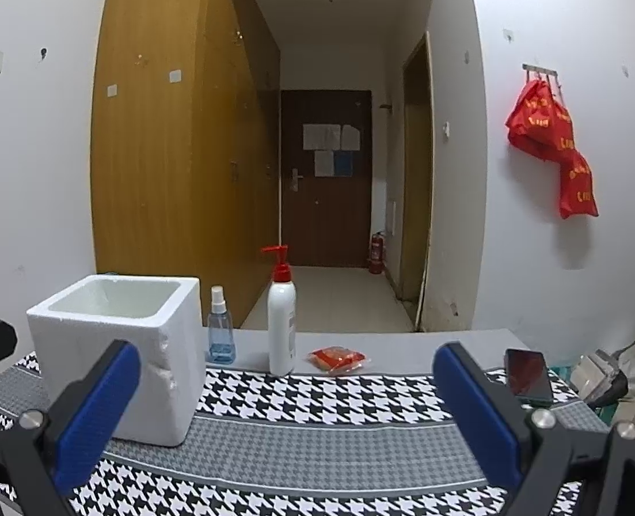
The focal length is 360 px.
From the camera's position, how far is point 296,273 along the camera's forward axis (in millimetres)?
3817

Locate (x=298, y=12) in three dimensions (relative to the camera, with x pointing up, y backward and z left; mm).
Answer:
(2222, -2639, 125)

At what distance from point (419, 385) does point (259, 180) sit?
8.743 feet

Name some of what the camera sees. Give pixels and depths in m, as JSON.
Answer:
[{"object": "checked cloth", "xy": [314, 494], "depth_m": 0.295}, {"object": "pump bottle", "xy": [281, 311], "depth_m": 0.499}]

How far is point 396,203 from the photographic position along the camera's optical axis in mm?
3255

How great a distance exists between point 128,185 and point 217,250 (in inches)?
24.55

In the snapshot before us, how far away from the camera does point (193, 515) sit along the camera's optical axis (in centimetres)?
25.2

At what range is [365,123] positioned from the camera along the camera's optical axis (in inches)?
148.73

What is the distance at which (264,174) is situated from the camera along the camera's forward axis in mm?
3118

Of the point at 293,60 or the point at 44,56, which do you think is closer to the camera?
the point at 44,56

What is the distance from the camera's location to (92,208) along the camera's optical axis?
59.80 inches

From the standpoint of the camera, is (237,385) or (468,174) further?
(468,174)

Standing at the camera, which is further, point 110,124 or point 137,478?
point 110,124

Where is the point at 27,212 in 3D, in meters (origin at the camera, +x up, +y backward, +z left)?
(0.174, -1.065, 1.167)

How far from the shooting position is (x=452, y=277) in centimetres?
175.6

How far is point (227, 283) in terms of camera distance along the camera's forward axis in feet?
6.867

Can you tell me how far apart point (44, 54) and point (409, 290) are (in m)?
3.060

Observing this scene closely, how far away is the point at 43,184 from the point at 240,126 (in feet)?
4.522
